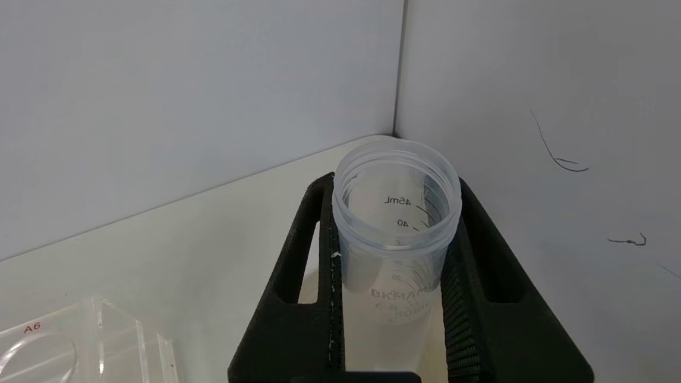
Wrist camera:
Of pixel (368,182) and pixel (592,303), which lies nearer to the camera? pixel (368,182)
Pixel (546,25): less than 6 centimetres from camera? no
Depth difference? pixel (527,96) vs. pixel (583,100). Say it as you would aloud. three centimetres
